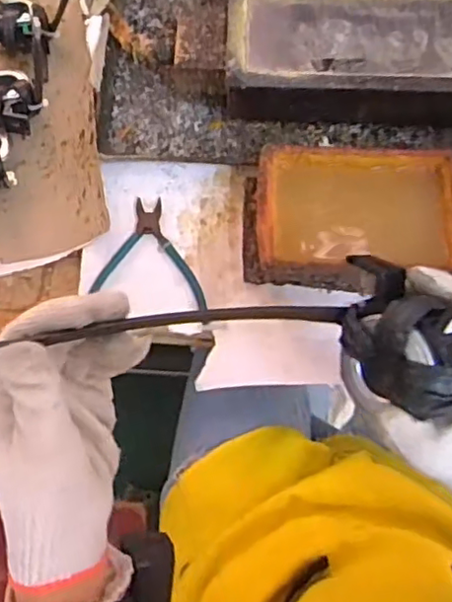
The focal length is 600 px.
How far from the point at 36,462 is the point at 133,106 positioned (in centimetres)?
48.6

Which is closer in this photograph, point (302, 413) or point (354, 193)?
point (354, 193)

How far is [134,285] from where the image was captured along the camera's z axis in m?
0.64

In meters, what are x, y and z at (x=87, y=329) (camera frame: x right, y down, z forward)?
(-0.074, 0.012, 0.318)

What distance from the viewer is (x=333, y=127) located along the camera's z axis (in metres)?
0.68

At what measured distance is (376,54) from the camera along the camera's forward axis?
23.97 inches

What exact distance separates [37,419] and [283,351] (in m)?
0.34

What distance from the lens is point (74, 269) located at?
0.64 metres

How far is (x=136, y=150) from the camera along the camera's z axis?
0.67m

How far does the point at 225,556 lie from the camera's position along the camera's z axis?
1.867 ft

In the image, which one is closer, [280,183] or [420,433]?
[420,433]

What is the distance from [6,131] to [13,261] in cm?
15.2

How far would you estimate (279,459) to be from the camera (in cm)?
61.9

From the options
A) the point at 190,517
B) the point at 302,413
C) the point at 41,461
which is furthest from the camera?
the point at 302,413

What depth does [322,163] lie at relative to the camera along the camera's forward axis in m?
0.60

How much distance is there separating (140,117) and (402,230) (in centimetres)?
32.2

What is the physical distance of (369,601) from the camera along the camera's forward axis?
504mm

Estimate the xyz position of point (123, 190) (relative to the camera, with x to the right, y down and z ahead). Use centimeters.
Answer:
(-11.5, -12.7, 65.3)

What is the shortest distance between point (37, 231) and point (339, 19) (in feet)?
1.35

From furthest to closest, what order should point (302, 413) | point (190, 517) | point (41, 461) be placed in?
1. point (302, 413)
2. point (190, 517)
3. point (41, 461)

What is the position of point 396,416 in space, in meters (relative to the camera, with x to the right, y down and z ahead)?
(0.091, 0.059, 0.338)

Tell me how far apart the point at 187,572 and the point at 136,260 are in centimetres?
29.8

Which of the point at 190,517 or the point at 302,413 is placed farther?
the point at 302,413
